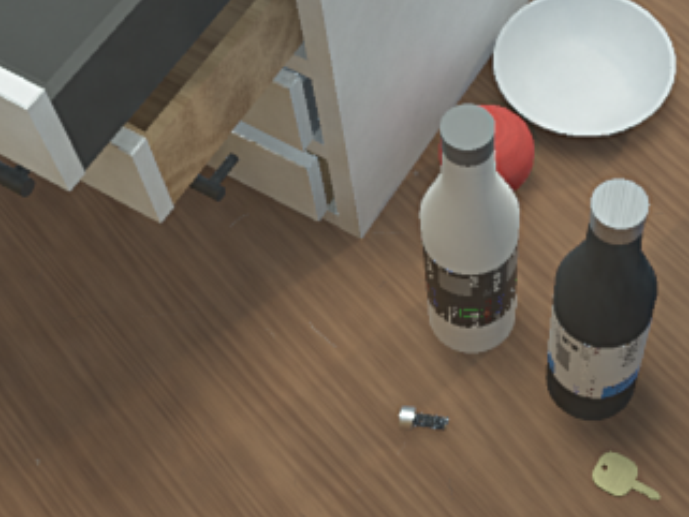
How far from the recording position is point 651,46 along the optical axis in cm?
97.9

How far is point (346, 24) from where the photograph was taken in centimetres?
75.5

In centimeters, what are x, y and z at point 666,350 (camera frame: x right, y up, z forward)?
(21.8, -6.3, 88.3)

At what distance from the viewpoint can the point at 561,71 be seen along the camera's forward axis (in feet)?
3.263

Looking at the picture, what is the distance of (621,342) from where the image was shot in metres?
0.758

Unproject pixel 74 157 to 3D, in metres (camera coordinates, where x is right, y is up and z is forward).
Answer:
(-0.126, 0.048, 0.626)

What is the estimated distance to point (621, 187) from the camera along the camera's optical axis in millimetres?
681

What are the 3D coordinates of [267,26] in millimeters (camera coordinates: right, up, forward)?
(-43, 130, 736)

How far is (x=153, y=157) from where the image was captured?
2.265ft

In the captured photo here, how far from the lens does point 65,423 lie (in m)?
0.901

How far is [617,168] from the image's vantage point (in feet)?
3.130

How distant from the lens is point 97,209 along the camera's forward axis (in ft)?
3.212
